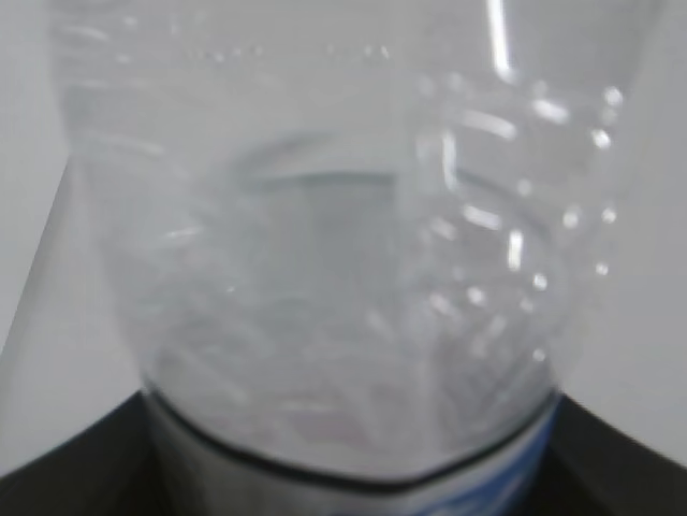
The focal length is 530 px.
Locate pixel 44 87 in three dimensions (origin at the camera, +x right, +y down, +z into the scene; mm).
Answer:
(-292, -147, 514)

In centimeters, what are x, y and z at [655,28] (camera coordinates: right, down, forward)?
(26.1, -17.7, 44.7)

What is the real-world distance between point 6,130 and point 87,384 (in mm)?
243

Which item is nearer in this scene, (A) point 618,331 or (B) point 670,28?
(A) point 618,331

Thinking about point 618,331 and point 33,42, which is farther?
point 33,42

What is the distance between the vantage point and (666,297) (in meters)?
0.31

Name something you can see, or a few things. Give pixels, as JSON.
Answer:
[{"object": "bottle", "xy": [344, 238]}]

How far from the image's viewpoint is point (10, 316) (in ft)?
1.47

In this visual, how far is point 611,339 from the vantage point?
313 mm

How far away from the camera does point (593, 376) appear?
30.3 centimetres

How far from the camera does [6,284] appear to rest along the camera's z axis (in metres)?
0.46

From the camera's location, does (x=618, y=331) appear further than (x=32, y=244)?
No

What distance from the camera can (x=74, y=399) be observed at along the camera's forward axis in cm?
40.7

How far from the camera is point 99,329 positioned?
0.43m

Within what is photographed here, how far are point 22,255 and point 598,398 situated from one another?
0.47 m

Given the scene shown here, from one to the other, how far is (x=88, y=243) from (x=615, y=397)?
1.395 ft

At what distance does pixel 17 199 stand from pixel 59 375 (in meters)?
0.17

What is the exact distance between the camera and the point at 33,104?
1.648 feet
